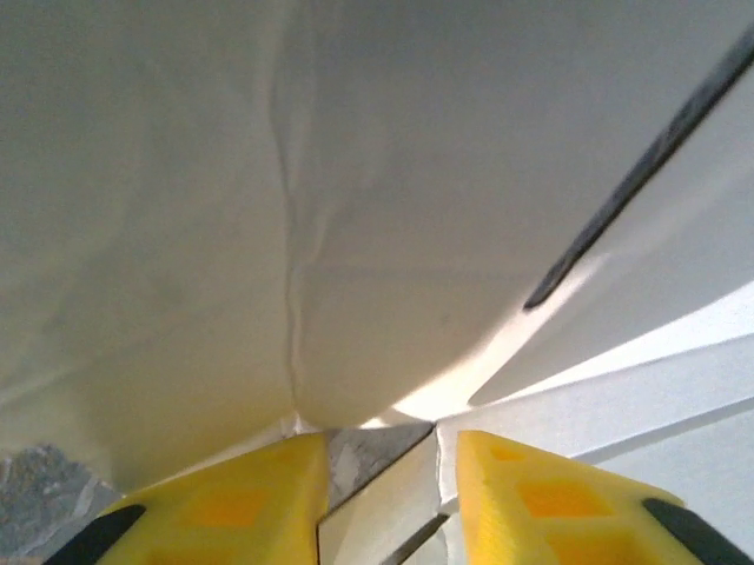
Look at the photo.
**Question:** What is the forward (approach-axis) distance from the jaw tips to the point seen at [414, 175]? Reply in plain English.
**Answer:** 2.5 centimetres.

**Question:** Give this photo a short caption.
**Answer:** Yellow gripper facing pale, folded surfaces

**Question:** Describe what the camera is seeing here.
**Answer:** Two yellow gripper fingers with dark parts reach in from the bottom of the view. Beyond them are smooth, pale surfaces with a vertical crease and a patch of bright light, and a dark strip or slot runs diagonally at the upper right. A mottled grey surface shows at the lower left and between the fingers.

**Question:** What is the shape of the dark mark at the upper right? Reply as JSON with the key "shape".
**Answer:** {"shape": "long, narrow strip with a rounded end"}

